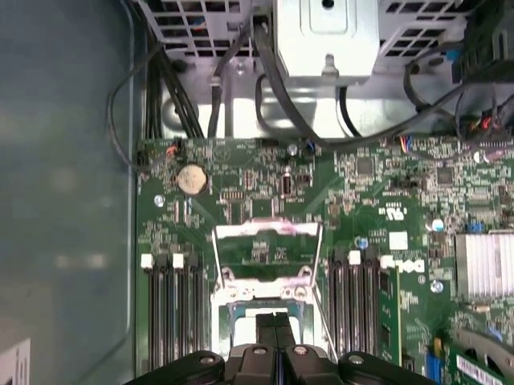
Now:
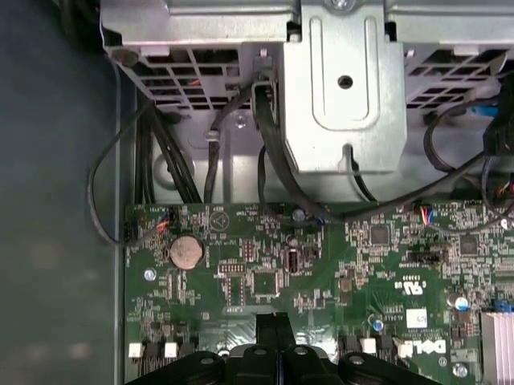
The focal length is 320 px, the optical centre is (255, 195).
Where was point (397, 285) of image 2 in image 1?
[380, 211]
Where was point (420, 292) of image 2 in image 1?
[401, 217]
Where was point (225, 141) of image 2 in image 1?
[226, 88]
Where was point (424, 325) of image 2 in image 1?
[405, 247]
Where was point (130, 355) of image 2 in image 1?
[142, 266]
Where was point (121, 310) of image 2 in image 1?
[133, 232]
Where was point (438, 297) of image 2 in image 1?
[418, 222]
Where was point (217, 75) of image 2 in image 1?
[220, 12]
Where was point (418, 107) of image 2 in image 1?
[399, 55]
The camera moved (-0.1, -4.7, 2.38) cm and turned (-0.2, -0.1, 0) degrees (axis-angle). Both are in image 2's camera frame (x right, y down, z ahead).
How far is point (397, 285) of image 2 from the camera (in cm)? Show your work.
In image 1: (380, 211)
Lens distortion: small
With the camera's turn undone = (380, 211) rotated by (0.2, 0.1, 0) degrees = (381, 210)
Disparity in y = 210 − 285 = -75 px
Pixels from centre = 210 − 195 = 15 px
Depth = (focal length × move down − pixels from centre × move ahead) / disparity = (320 × (-4.7) − 15 × 2.38) / (-75) = (-1504 − 35.7) / (-75) = -1539.7 / (-75) = 20.5 cm
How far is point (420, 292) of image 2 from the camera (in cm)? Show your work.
In image 1: (401, 217)
Lens distortion: small
With the camera's turn undone = (401, 217) rotated by (0.2, 0.1, 0) degrees = (402, 216)
Disparity in y = 216 − 292 = -76 px
Pixels from centre = 216 − 195 = 21 px
Depth = (focal length × move down − pixels from centre × move ahead) / disparity = (320 × (-4.7) − 21 × 2.38) / (-76) = (-1504 − 49.98) / (-76) = -1553.98 / (-76) = 20.4 cm
